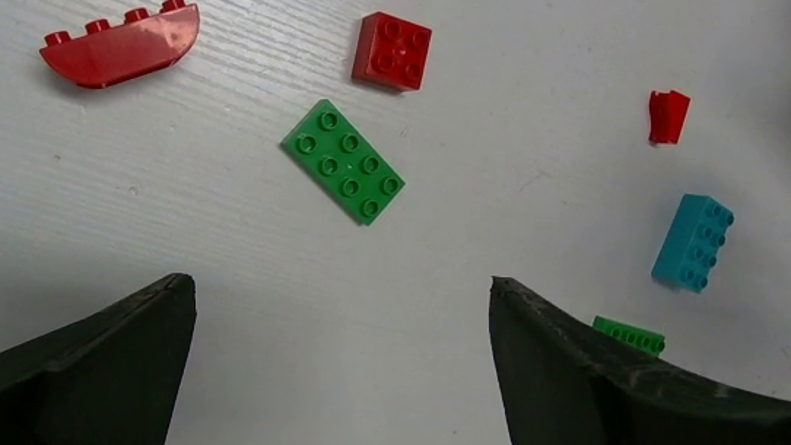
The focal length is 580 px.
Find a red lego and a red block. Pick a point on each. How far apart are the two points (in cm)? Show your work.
Red lego: at (145, 44), depth ≈ 23.2 cm
Red block: at (667, 105), depth ≈ 37.2 cm
Gap across the image ≈ 28.9 cm
Depth gap = 37.2 − 23.2 = 14.0 cm
Straight-line distance = √(gap across the image² + depth gap²) = √(28.9² + 14.0²) = 32.1 cm
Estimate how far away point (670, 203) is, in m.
0.404
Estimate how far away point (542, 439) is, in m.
0.105
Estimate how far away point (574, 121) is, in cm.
36.0
